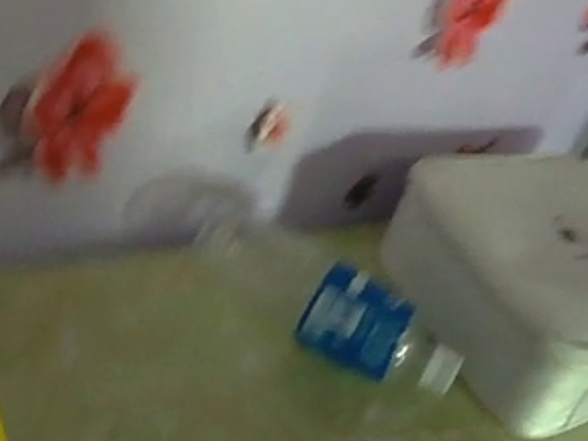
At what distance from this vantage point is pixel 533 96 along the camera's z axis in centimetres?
79.0

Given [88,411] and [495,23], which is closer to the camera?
[88,411]

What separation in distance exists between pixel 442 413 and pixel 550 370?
0.086 meters

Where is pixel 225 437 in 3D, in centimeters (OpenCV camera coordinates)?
(-4.1, 13.3, 52.3)

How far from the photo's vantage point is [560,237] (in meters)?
0.661

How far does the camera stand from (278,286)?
645 millimetres

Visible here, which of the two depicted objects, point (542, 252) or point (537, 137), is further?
point (537, 137)

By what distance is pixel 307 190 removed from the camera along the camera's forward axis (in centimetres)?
71.1

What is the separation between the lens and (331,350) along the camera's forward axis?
0.574 metres

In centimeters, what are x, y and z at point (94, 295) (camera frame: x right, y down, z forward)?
(-13.5, 4.9, 58.0)

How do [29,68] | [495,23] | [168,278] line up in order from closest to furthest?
[29,68] < [168,278] < [495,23]

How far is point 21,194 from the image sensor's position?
56.7cm

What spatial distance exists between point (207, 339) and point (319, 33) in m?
0.237

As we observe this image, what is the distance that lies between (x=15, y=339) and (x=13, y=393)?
41 mm

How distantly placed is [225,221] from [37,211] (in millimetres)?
158

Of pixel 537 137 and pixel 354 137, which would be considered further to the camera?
pixel 537 137

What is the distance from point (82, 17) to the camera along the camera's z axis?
500 millimetres

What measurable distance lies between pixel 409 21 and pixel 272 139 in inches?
5.78

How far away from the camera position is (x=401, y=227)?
676 mm

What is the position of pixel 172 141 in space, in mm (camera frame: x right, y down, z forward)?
(-88, -59, 601)

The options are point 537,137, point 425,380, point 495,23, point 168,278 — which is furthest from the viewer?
point 537,137

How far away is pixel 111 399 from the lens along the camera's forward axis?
521 millimetres

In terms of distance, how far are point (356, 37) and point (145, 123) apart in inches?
6.85
